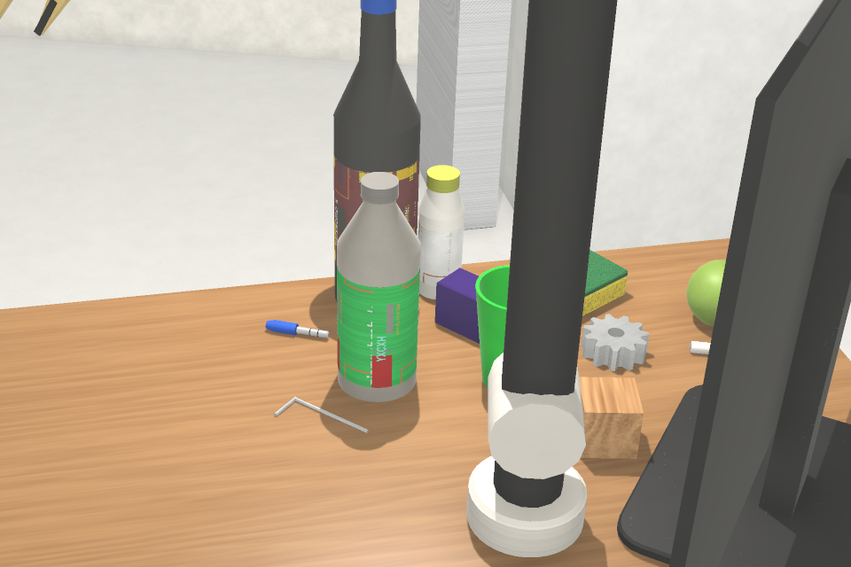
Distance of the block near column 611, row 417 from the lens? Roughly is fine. 100 cm
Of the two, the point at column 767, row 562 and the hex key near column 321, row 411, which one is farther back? The hex key near column 321, row 411
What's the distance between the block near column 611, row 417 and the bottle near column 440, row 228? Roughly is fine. 26 cm
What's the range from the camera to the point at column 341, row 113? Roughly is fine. 110 cm
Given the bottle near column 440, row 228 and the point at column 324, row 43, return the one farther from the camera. The point at column 324, row 43
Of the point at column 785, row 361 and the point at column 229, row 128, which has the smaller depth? The point at column 785, row 361
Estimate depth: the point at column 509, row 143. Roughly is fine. 288 cm
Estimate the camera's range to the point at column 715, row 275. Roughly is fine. 116 cm
